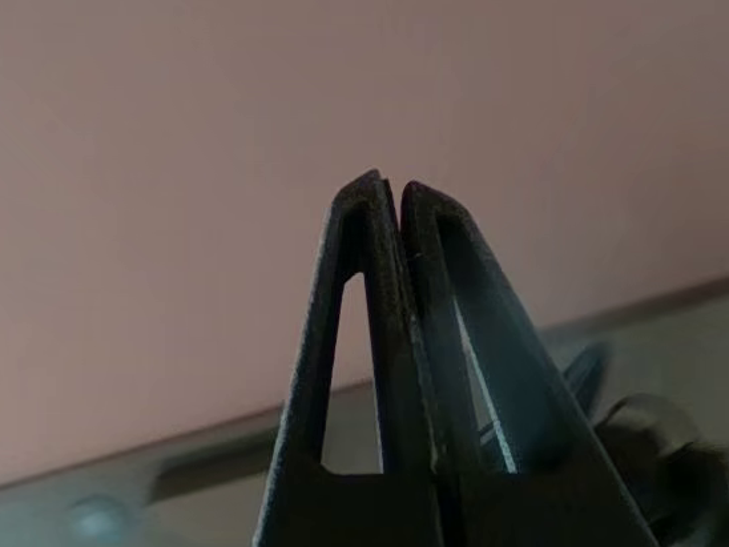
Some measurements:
**Question:** Can you tell how far point (105, 325) is from the camera in inches?
**Answer:** Estimated at 32.7 inches.

**Question:** Can you tell how far point (153, 449) is from the camera in inches?
**Answer:** Estimated at 35.6 inches.

**Question:** Can you tell how far point (460, 52) is from the camera in inches?
**Answer:** Estimated at 27.7 inches.

**Question:** Can you tell how far point (644, 301) is from the camera in inches?
**Answer:** Estimated at 32.5 inches.

**Question:** Can you tell how far point (133, 165) is from the camera in inches?
**Answer:** Estimated at 29.5 inches.

